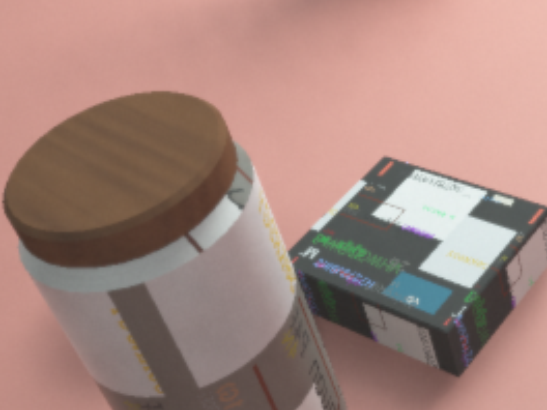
Query: What is the distance between the camera and point x=305, y=210? [centimetres]
Result: 54.1
Query: Which object lies further away from the lens, point x=3, y=183 or point x=183, y=319?
Result: point x=3, y=183
Query: Say the depth of point x=245, y=402. [centimetres]
Result: 36.7
Query: Find out if point x=69, y=235 is farther than 20 centimetres from the camera
(Y/N)
Result: Y
Query: Is it more than 70 centimetres from the camera to point x=231, y=317? (Y/N)
Result: N
